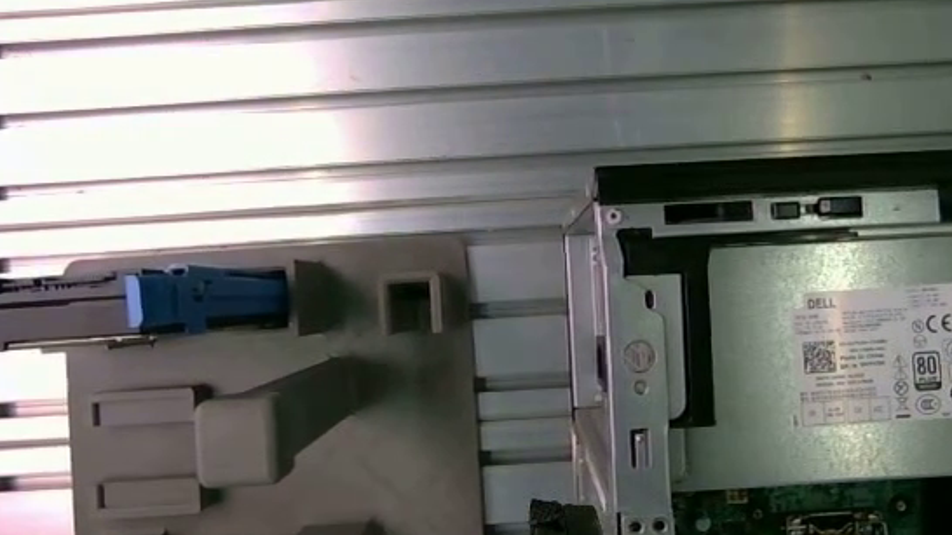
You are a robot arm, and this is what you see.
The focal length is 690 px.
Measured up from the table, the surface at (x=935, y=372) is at 15.7 centimetres.
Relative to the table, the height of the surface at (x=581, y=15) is 0.0 centimetres.
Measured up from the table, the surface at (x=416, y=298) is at 1.7 centimetres.
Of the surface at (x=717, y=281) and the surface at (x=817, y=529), the surface at (x=717, y=281) is higher.
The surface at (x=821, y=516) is 1.8 centimetres above the table.
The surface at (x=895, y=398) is 15.7 centimetres above the table.
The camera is 37.4 centimetres above the table.
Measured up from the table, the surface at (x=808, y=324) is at 15.7 centimetres.
